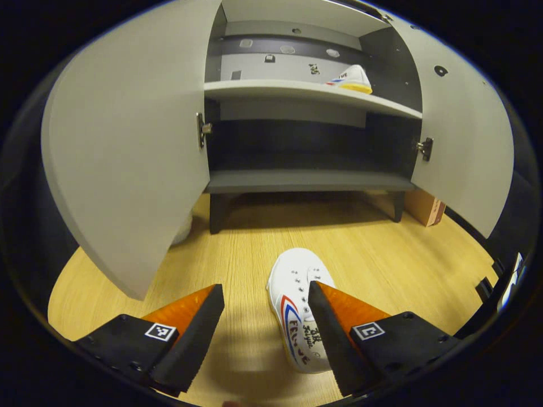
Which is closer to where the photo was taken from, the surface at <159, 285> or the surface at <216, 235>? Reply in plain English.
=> The surface at <159, 285> is closer.
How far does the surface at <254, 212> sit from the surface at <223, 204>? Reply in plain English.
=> They're about 12.0 centimetres apart.
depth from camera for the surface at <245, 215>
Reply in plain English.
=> Close to 46.6 centimetres.
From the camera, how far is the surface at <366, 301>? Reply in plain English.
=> Depth: 23.1 centimetres.
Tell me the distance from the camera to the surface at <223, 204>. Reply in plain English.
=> Maybe 38.0 centimetres.
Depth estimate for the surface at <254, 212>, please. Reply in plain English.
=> The camera is 48.1 centimetres from the surface at <254, 212>.
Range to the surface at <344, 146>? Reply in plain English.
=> Around 55.0 centimetres.
